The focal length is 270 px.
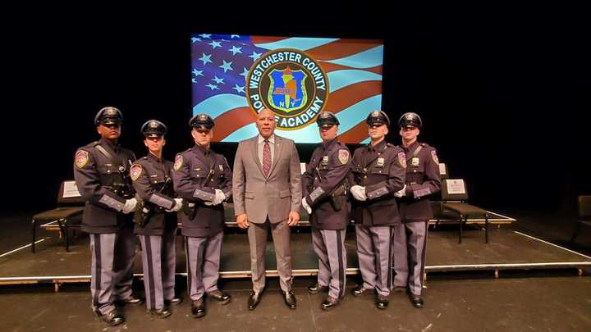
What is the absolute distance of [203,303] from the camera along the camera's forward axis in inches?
97.7

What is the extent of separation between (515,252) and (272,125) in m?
3.44

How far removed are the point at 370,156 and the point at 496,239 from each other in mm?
2805

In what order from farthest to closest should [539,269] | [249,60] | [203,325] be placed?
[249,60]
[539,269]
[203,325]

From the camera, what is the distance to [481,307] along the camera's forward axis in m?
2.48

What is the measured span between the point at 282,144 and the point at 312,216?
2.46 feet

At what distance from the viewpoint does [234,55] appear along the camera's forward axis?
4.79m

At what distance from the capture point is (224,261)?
3.13 m

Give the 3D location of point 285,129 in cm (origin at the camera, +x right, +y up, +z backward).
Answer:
(-19, 66, -489)

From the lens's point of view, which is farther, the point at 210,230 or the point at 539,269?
the point at 539,269

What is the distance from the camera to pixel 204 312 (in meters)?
2.37

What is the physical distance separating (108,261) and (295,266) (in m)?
1.77

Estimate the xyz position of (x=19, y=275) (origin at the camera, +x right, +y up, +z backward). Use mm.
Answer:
(-2830, -1127, -2740)

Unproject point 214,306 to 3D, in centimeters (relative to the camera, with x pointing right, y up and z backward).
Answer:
(-75, -131, -247)

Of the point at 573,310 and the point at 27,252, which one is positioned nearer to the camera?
the point at 573,310

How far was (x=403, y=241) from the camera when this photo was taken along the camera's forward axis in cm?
267

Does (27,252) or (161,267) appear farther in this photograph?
(27,252)

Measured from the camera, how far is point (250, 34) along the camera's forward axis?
4.84 metres

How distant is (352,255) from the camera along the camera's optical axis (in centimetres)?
331

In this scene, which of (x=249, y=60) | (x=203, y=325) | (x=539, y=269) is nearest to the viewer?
(x=203, y=325)

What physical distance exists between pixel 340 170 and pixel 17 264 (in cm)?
372

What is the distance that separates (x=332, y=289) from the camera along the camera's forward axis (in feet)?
8.23

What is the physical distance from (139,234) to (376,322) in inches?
84.1
